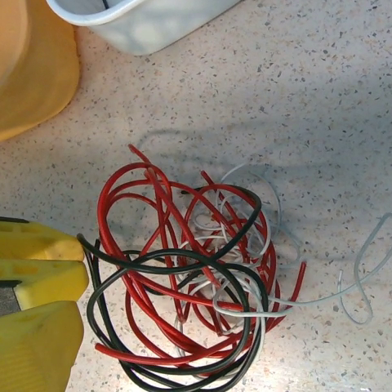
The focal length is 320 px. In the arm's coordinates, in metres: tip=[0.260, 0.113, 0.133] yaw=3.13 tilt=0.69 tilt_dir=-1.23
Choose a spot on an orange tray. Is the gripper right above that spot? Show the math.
Orange tray: pixel (21, 73)
Spot straight below the gripper: (291, 284)
Gap right in the image: about -0.172 m
Gap up in the image: about 0.145 m
Image right, in the arm's axes = (cos(yaw), sin(yaw)) = (cos(3.13), sin(3.13)) = (-1.000, 0.012)
Image up, in the arm's axes = (-sin(yaw), cos(yaw)) = (-0.012, -1.000)
Move = gap right * image right + gap up * image up = -0.172 * (-1.000, 0.012) + 0.145 * (-0.012, -1.000) = (0.170, -0.147) m
New position = tip + move = (0.260, 0.113) + (0.170, -0.147) = (0.430, -0.034) m
Length of the move = sqrt(0.170^2 + (-0.147)^2) = 0.225 m
Lined up (within 0.02 m)? 0.225 >= 0.02, so no
